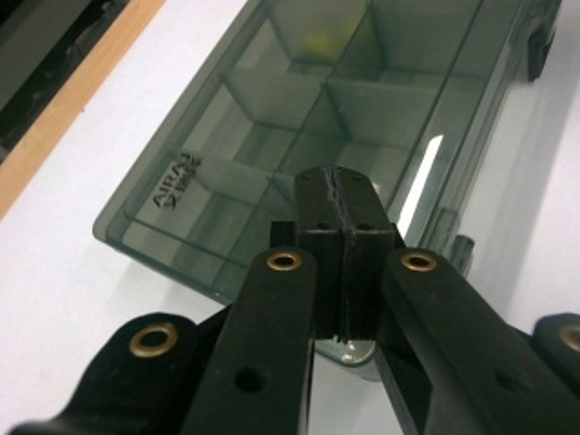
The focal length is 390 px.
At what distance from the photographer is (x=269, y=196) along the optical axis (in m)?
0.14

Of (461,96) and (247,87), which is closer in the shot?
(461,96)

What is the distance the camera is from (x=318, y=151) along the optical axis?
173mm

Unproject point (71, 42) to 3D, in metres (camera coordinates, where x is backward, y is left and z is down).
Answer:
(-1.853, 1.016, -0.815)

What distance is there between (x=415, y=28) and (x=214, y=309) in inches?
6.18

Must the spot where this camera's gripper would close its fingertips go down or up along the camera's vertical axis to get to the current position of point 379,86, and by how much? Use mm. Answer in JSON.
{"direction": "up", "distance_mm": 53}

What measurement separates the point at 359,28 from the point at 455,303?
0.15 m

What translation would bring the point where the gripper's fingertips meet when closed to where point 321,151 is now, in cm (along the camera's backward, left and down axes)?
(-6.4, -0.1, -3.1)

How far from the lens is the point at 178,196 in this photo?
0.17 m

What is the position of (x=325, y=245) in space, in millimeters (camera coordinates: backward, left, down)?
(-86, -8, 6)

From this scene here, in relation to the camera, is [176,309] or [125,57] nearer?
[176,309]

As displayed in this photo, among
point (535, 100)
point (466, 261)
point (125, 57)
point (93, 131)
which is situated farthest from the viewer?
point (125, 57)

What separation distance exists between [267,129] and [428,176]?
0.12m

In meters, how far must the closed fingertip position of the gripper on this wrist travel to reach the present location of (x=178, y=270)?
0.07

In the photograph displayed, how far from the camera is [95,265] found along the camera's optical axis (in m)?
0.23

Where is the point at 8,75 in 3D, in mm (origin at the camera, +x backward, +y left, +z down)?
(-1382, 973, -492)

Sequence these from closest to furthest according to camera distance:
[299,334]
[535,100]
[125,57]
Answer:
[299,334]
[535,100]
[125,57]

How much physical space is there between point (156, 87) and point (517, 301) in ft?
0.87

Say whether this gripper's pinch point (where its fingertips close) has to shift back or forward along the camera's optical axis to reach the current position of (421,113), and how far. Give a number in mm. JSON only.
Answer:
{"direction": "forward", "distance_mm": 38}

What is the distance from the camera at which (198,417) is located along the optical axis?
47 millimetres

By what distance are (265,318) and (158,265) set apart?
0.336ft

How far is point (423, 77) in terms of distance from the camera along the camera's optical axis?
19.5cm

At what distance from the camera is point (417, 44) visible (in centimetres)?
18.2

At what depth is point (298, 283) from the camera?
0.07 metres

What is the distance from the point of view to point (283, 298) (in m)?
0.07

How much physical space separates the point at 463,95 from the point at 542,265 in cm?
6.8

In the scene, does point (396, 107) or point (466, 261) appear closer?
point (466, 261)
